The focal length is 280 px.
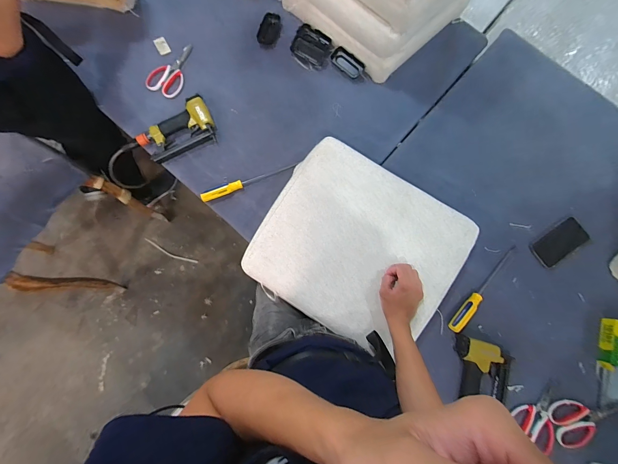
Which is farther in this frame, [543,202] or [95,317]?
[95,317]

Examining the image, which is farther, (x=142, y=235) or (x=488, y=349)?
(x=142, y=235)

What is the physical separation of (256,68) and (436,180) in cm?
67.7

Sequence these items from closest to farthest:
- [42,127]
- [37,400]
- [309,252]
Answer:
[309,252] → [42,127] → [37,400]

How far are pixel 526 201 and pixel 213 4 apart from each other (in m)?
1.206

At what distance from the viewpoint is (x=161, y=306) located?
1.537 metres

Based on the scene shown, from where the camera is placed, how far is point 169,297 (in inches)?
61.13

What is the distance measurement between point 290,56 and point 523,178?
32.48 inches

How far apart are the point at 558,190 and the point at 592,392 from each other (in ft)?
1.795

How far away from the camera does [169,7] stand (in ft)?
3.166

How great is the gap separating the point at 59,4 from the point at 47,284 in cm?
100.7

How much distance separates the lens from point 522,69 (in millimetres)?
908

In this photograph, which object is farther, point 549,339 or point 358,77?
point 358,77

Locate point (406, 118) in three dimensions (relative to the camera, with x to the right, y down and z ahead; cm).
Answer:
(30.5, -35.3, 88.4)

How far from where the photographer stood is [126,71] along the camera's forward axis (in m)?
0.903

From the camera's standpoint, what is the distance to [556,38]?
3.901 ft

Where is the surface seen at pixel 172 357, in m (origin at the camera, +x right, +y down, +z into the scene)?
(-0.729, 0.667, 1.512)

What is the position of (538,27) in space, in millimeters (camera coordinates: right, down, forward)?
(963, -857, 1189)

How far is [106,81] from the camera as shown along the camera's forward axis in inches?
35.09

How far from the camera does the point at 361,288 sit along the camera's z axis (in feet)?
2.219

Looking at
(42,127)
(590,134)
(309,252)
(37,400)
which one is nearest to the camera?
(309,252)

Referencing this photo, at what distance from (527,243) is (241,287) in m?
1.217

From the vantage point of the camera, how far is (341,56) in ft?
2.974
